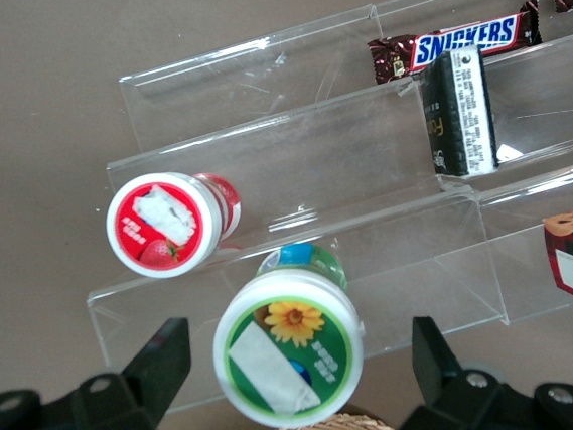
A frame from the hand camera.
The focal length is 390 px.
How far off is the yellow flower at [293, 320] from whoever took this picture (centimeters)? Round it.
Close to 14 cm.

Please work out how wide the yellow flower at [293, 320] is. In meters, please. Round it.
My estimate is 0.02 m.

